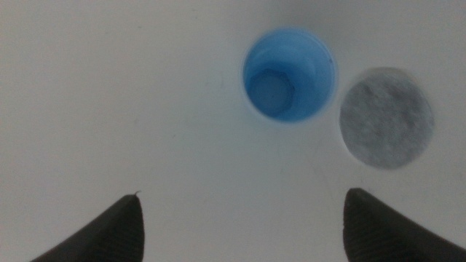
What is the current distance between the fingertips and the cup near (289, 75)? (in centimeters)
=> The cup near (289, 75) sits 20.5 cm from the gripper's fingertips.
